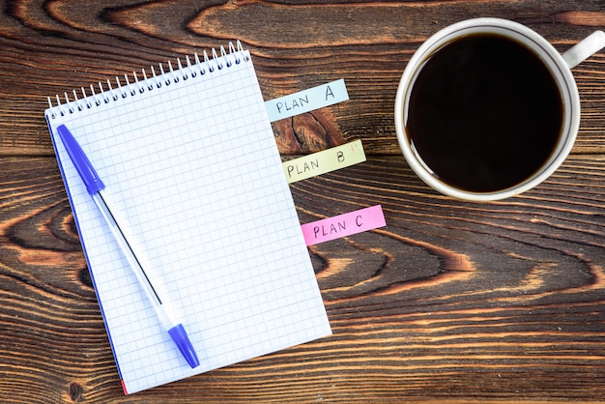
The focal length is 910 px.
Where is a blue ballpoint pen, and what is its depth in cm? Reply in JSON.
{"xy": [127, 246], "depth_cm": 48.9}
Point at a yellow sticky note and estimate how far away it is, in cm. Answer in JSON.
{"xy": [324, 161], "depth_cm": 49.5}
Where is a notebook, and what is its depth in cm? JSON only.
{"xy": [190, 216], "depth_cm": 49.3}
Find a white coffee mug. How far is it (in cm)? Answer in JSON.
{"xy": [542, 53], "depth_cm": 44.5}
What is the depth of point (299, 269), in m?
0.493
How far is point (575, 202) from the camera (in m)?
0.490
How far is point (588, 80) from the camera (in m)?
0.489
